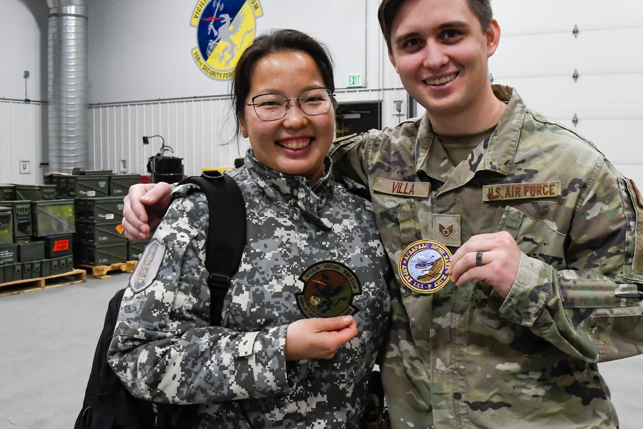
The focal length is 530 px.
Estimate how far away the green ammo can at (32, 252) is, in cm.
702.0
